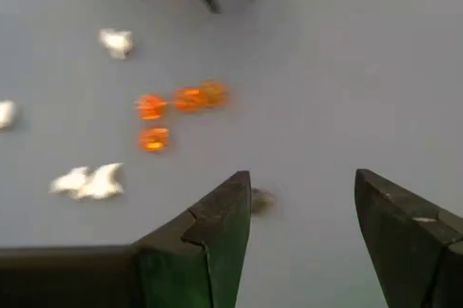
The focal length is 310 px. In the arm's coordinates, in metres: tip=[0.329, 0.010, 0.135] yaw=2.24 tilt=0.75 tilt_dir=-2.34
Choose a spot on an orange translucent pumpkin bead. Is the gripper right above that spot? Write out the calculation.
Orange translucent pumpkin bead: pixel (152, 105)
Going straight down, the gripper lands at: (307, 229)
Offset right in the image ≈ -0.131 m
Offset up in the image ≈ 0.104 m
Image right, in the arm's axes = (cos(yaw), sin(yaw)) = (cos(2.24), sin(2.24)) = (-0.620, 0.784)
Image up, in the arm's axes = (-sin(yaw), cos(yaw)) = (-0.784, -0.620)
Move = offset right × image right + offset up × image up = -0.131 × (-0.620, 0.784) + 0.104 × (-0.784, -0.620) = (0.000, -0.167) m
New position = tip + move = (0.329, 0.010) + (0.000, -0.167) = (0.329, -0.157) m
Length of the move = √(0.000² + (-0.167)²) = 0.167 m
Lined up (within 0.02 m)? 0.167 ≥ 0.02, so no
